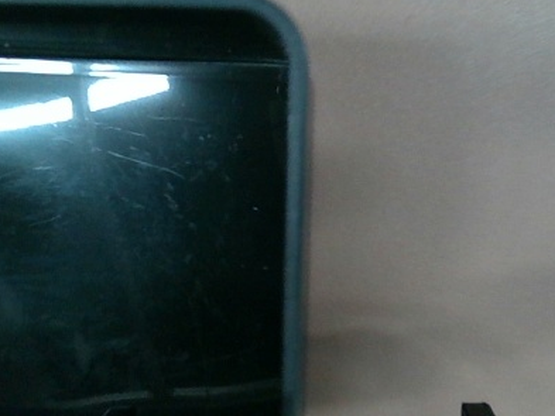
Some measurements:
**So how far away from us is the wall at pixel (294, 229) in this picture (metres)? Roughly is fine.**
0.22

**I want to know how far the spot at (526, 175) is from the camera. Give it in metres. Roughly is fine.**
0.21

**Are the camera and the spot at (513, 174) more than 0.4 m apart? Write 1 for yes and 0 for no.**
0

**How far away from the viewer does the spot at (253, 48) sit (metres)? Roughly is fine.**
0.22

